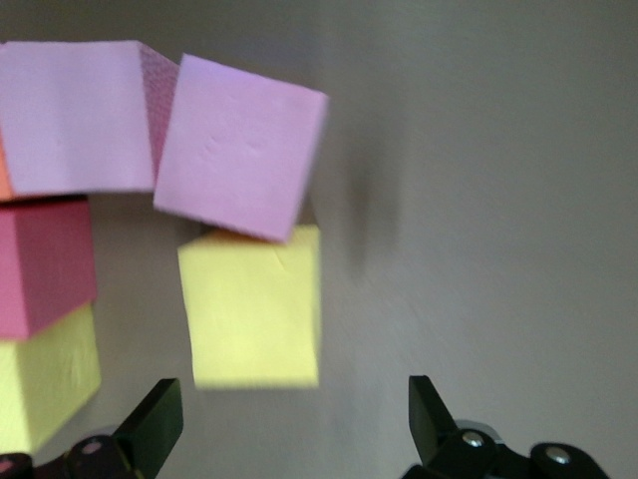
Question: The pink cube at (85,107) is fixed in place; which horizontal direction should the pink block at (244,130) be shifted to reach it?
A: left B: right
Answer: A: left

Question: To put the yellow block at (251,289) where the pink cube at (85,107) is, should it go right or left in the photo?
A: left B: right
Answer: A: left

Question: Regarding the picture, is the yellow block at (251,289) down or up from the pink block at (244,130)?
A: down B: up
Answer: A: down

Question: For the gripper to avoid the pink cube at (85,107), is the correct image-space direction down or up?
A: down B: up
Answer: A: down

